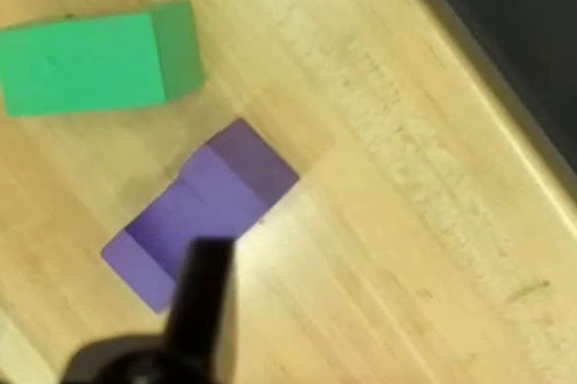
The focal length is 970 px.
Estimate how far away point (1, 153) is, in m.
0.456
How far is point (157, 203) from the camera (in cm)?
40.7
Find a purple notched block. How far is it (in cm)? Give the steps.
Pixel: (235, 181)
Edges: (127, 282), (268, 146)
Size in the image = √((268 - 127)² + (282 - 146)²) = 196 px
Physical size ≈ 8.2 cm
Distance = focal length · physical size / size in the image = 970 · 8.2 / 196 = 40.6 cm
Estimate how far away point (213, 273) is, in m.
0.143
